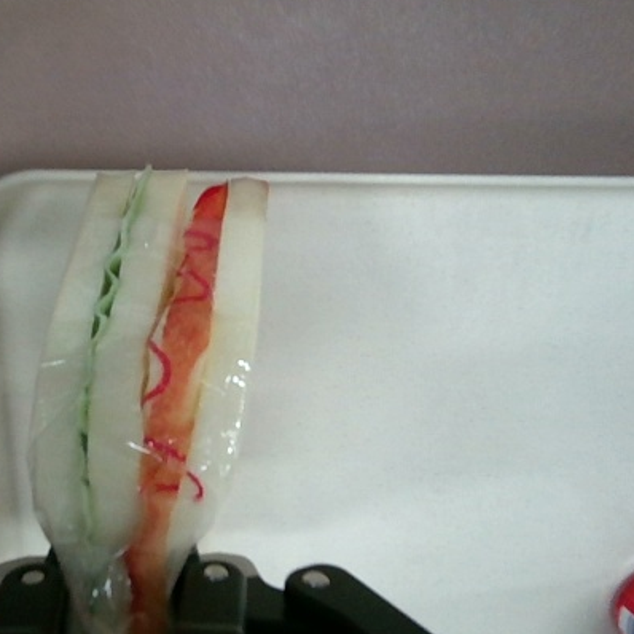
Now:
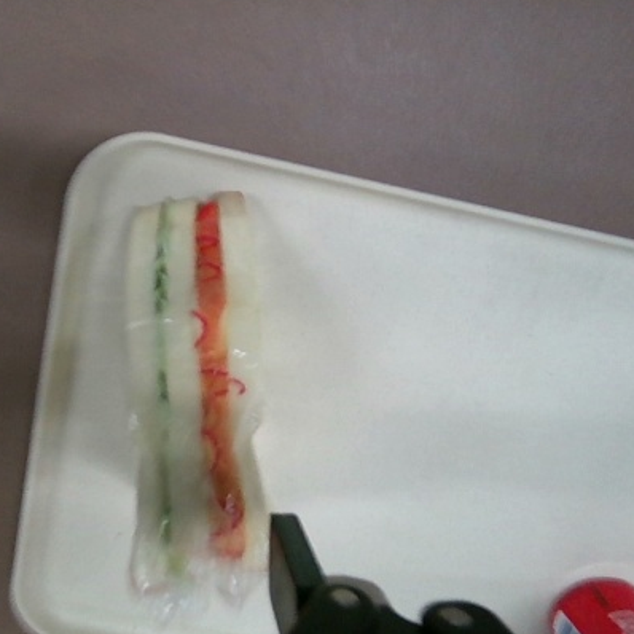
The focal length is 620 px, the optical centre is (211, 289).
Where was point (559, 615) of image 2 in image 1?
[624, 612]
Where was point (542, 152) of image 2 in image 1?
[490, 97]
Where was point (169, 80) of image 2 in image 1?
[46, 105]
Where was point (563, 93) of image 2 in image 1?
[499, 25]
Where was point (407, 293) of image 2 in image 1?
[370, 289]
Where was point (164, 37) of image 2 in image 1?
[29, 58]
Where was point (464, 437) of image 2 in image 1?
[471, 435]
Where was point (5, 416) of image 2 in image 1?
out of view
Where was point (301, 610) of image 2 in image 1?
on the gripper
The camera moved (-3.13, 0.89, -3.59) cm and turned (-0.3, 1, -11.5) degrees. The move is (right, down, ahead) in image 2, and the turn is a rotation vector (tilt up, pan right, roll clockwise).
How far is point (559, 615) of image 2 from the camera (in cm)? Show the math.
Match in image 1: (624, 612)
Lens distortion: small
With the camera's turn undone = (624, 612) rotated by (0.3, -1, 11.5) degrees = (536, 678)
Shift in y = 678 − 615 = 63 px
Pixels from centre = 678 − 289 = 389 px
Depth = (focal length × move down − pixels from centre × move ahead) ÷ shift = (620 × 0.89 − 389 × (-3.59)) ÷ 63 = (551.8 − (-1396.51)) ÷ 63 = 1948.31 ÷ 63 = 30.9 cm
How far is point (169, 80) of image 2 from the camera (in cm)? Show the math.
Match in image 1: (46, 105)
Lens distortion: small
With the camera's turn undone = (46, 105) rotated by (0.3, -1, 11.5) degrees = (75, 70)
Shift in x = 75 − 169 = -94 px
Pixels from centre = 75 − 211 = -136 px
Depth = (focal length × move right − pixels from centre × move ahead) ÷ shift = (620 × (-3.13) − (-136) × (-3.59)) ÷ (-94) = (-1940.6 − 488.24) ÷ (-94) = -2428.84 ÷ (-94) = 25.8 cm
